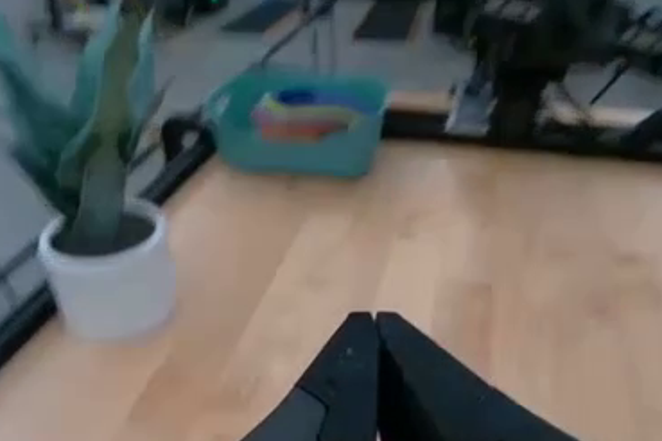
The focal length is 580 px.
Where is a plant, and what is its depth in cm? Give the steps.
Position in the image: (78, 138)
Endpoints: (16, 131), (155, 111)
Size in pixels = √((155 − 16)² + (131 − 111)²) = 140 px
True size ≈ 9.4 cm
Distance from the camera = focal length × true size ÷ size in pixels = 580 × 9.4 ÷ 140 = 38.9 cm
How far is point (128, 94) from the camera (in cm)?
37.1
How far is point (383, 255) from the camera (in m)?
0.543
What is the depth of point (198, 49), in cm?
359.6
